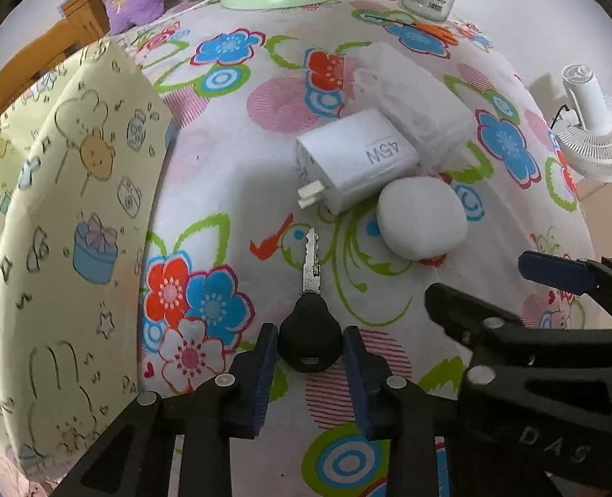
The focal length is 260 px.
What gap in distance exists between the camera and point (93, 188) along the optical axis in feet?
0.27

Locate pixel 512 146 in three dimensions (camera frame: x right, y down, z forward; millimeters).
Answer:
(189, -98, 170)

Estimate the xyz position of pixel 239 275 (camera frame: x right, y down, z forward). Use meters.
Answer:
(-0.035, 0.014, 0.134)

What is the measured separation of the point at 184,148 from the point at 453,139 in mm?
170

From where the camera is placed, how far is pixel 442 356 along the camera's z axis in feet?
0.40

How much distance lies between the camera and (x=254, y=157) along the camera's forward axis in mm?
155

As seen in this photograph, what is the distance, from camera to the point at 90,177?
0.261 ft

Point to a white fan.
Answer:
[597,124]

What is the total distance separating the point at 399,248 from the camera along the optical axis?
0.13 metres

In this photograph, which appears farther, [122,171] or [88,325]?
[122,171]

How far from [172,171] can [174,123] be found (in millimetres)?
38

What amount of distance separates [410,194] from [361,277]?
0.05 meters

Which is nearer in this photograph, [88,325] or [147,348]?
[88,325]

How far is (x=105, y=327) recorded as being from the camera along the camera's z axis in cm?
9.0

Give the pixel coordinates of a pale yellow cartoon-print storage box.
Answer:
[63, 231]

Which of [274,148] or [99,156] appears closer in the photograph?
[99,156]

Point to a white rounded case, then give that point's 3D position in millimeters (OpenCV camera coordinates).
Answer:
(422, 219), at (60, -16, 126)

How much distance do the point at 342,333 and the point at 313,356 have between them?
1.9cm

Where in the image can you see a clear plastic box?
(414,95)

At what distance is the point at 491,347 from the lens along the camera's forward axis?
2.32 inches

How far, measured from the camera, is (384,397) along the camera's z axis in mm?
68
